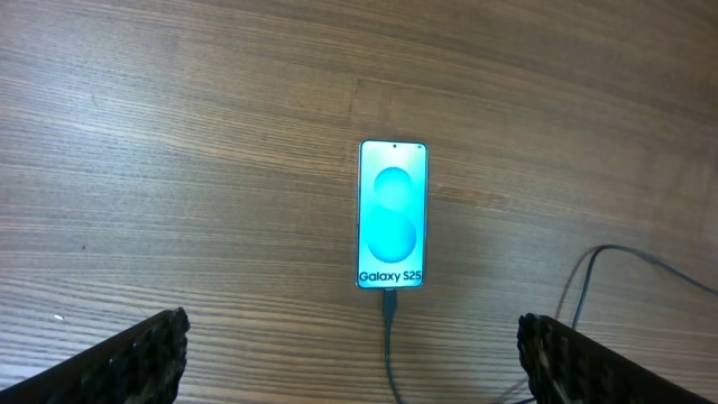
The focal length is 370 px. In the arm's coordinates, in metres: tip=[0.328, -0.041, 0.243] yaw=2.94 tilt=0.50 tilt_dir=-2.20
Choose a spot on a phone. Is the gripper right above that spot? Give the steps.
Phone: at (393, 186)
Spot straight below the gripper: (298, 238)
Error right in the image ~ 0.091 m
Error up in the image ~ 0.050 m
Image right, in the arm's axes = (cos(yaw), sin(yaw)) = (cos(2.94), sin(2.94)) = (-0.980, 0.200)
Image up, in the arm's axes = (-sin(yaw), cos(yaw)) = (-0.200, -0.980)
Move = error right * image right + error up * image up = 0.091 * (-0.980, 0.200) + 0.050 * (-0.200, -0.980) = (-0.099, -0.031) m
New position = tip + move = (0.328, -0.041) + (-0.099, -0.031) = (0.229, -0.072) m
Distance to move = sqrt((-0.099)**2 + (-0.031)**2) = 0.104 m
Lined up (within 0.02 m)? 0.104 >= 0.02, so no
